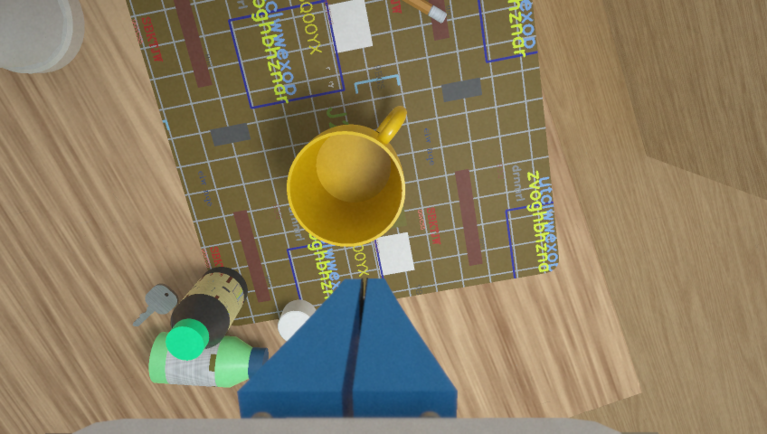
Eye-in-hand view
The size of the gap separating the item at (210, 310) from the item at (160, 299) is 0.02 m.
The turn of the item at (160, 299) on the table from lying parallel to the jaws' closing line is 42 deg.
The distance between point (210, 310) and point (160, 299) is 0.11 m.
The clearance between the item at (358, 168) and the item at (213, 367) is 0.15 m.
